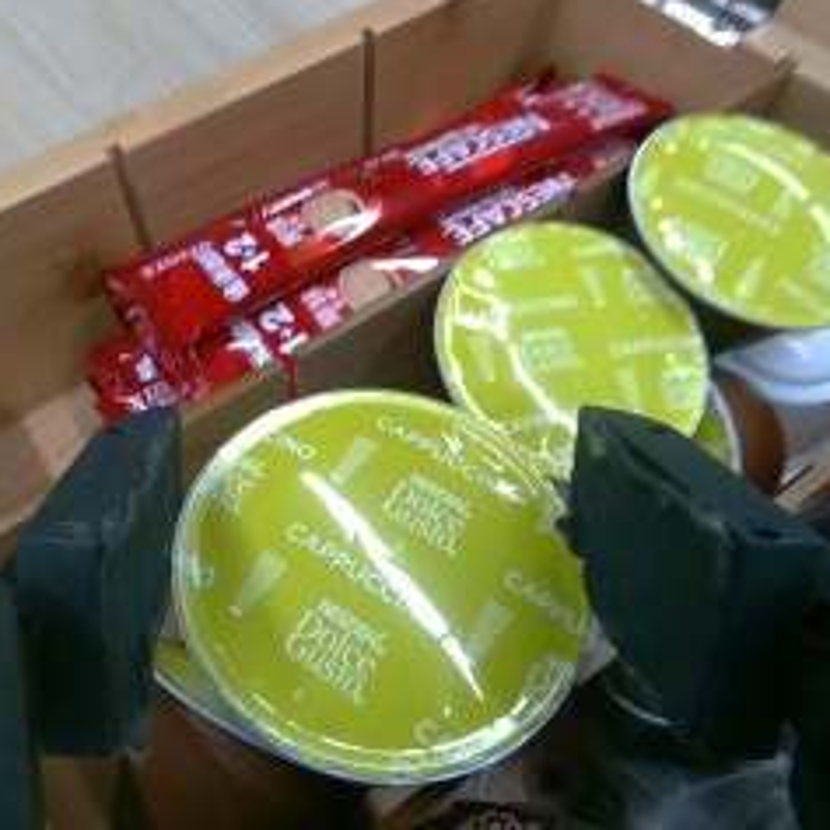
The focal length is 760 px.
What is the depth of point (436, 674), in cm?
8.1
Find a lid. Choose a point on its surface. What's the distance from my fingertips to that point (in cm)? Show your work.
Where the fingertips would meet: pixel (370, 453), depth ~ 11.2 cm
Lid: pixel (379, 593), depth ~ 8.3 cm
Ahead = object depth - fingertip depth = 8.3 - 11.2 = -2.9 cm
Right of the fingertips ~ -0.1 cm
Down from the fingertips ~ 1.4 cm
Straight-line distance = sqrt(ahead**2 + right**2 + down**2) = sqrt((-2.9)**2 + (-0.1)**2 + 1.4**2) = 3.2 cm
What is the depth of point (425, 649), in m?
0.081
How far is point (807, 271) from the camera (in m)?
0.146
